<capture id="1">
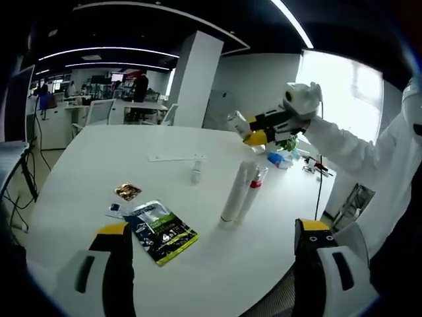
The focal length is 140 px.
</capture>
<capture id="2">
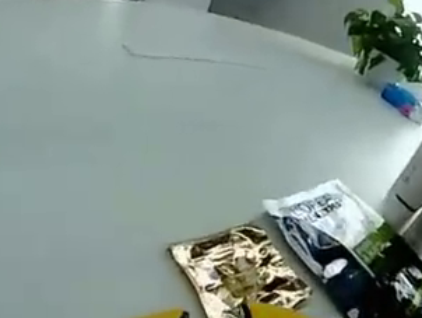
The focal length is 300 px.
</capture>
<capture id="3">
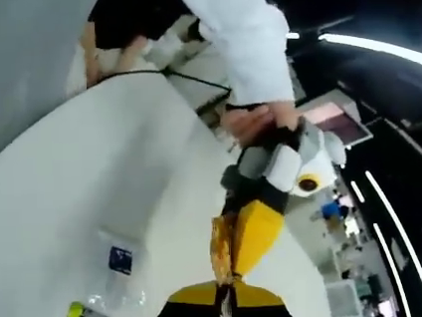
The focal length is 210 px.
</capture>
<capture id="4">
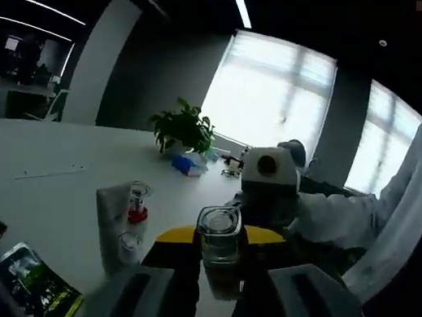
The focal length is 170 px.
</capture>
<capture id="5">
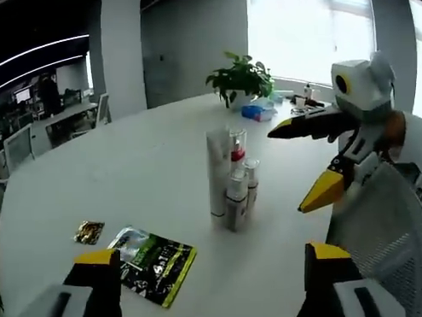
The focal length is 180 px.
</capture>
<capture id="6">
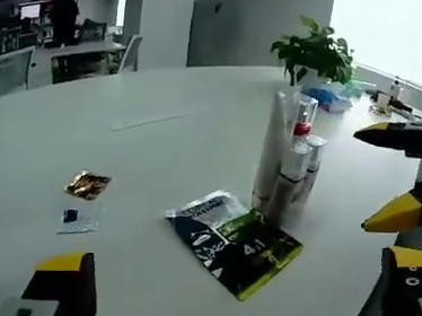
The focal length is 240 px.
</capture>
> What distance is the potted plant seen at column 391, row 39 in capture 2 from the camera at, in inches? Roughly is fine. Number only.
31
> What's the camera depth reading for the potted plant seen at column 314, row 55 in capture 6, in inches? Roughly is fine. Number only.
36
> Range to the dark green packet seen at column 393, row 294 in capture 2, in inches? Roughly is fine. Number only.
6
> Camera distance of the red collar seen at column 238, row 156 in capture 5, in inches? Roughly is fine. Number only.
12
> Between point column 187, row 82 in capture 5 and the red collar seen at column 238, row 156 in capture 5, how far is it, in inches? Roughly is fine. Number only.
122
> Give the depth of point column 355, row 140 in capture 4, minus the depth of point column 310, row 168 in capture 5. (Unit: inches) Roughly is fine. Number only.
53
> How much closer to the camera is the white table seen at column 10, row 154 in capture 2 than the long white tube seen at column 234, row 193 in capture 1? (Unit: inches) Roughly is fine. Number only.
4
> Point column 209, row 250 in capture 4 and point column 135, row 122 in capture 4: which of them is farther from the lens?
point column 135, row 122 in capture 4
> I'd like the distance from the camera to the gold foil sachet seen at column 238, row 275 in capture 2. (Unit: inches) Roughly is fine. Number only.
6
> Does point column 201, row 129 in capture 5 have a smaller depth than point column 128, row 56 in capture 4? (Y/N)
Y
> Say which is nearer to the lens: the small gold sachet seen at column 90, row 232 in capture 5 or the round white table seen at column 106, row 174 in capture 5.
small gold sachet
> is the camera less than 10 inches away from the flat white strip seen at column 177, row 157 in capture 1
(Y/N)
N
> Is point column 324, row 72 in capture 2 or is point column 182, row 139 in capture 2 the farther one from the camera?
point column 324, row 72 in capture 2
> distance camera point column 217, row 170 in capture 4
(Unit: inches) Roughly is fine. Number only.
47
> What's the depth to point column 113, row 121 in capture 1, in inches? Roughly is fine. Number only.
69
